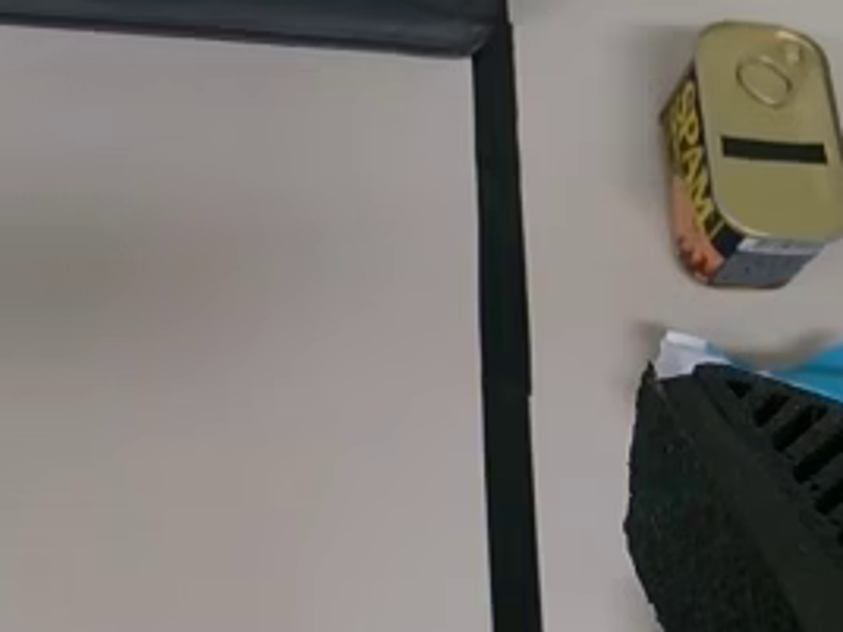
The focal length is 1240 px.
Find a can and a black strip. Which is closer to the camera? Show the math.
Can: at (753, 124), depth ≈ 48.1 cm
Black strip: at (495, 83), depth ≈ 53.4 cm
Comparison: 48.1 < 53.4
Closer: can
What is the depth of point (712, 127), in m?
0.479
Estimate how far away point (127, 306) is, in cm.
47.7
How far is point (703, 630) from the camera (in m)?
0.097
